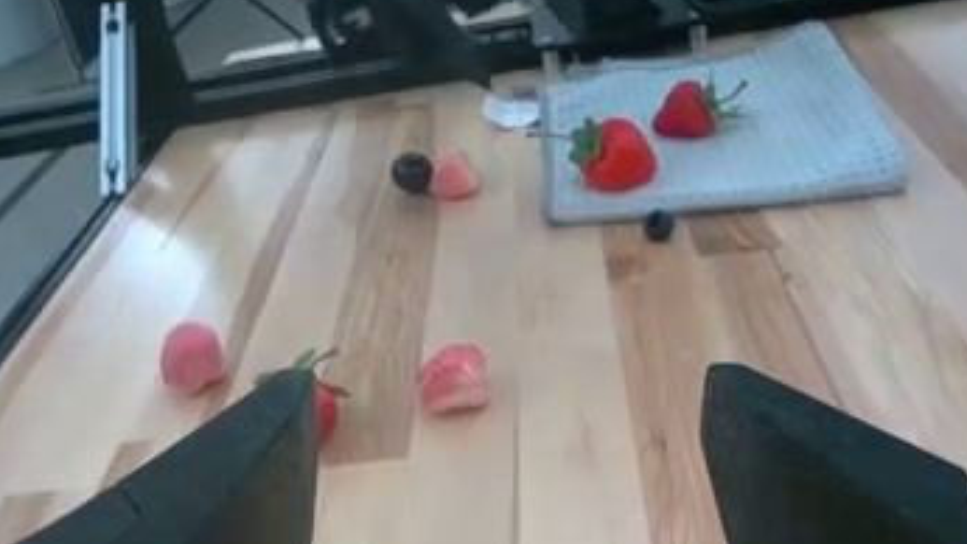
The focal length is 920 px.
(1) Quick check: is the hand left or right of the small red strawberry at pixel (693, 110) in the frame?
Solution: left
(2) Going by the photo, to move the small red strawberry at pixel (693, 110) to where the dark berry at pixel (413, 169) is, would you go right or left?
Solution: left
